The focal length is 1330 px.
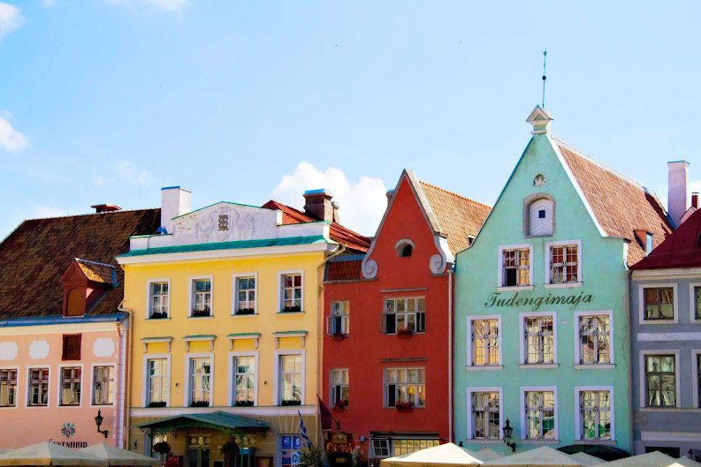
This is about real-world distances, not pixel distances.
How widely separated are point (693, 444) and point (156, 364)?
2040 centimetres

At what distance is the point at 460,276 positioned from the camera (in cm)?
4450

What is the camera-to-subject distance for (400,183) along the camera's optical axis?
46.0 metres

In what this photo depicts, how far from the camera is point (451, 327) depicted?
4416 cm

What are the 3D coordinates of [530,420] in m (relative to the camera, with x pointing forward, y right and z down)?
(42.72, 5.77, 6.00)

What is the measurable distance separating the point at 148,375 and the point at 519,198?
15.9 m

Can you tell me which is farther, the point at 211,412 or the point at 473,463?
the point at 211,412

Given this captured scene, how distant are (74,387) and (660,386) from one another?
2274 cm

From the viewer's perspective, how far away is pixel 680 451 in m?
39.9

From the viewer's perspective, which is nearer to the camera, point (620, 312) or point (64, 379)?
point (620, 312)

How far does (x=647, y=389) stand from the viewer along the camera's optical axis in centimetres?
4078

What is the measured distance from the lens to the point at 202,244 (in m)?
49.8

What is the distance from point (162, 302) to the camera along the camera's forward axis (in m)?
50.5

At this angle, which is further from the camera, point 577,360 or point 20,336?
point 20,336

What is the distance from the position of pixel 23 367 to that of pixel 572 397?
22375mm

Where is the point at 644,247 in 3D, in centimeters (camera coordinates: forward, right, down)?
(4497, 992, 48)

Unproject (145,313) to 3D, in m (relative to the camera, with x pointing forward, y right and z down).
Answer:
(50.40, -7.75, 3.04)

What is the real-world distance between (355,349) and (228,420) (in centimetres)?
512

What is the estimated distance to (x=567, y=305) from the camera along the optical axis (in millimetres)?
42409

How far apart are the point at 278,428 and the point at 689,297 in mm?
15174

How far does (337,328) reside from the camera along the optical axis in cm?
4666
